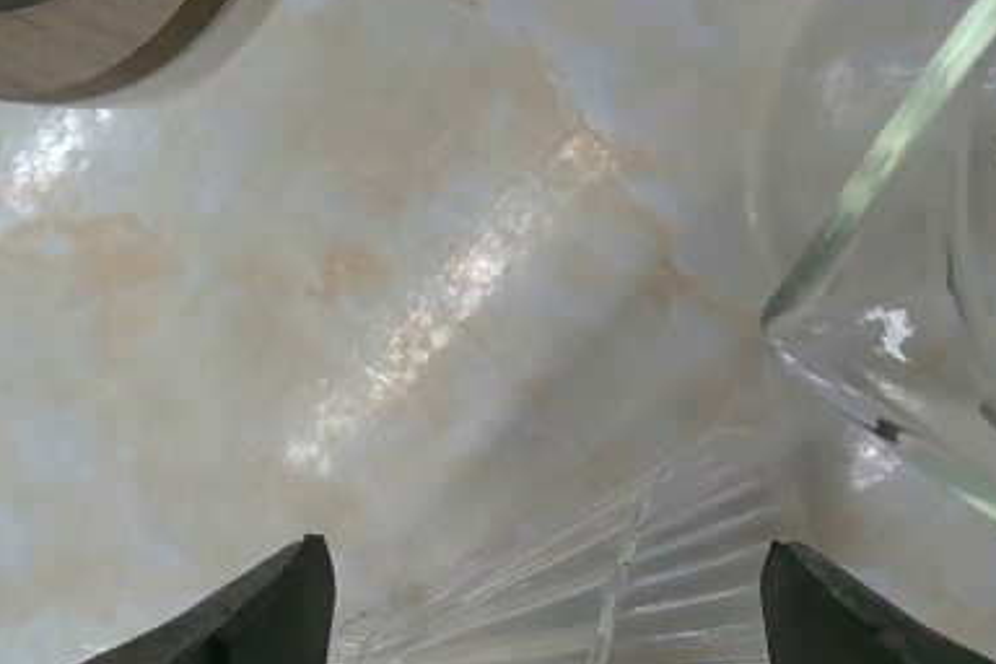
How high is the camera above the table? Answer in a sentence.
The camera is at 0.191 metres.
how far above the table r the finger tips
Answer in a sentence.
The tips are 0.051 metres up.
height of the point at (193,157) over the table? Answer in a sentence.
It's 0.000 metres up.
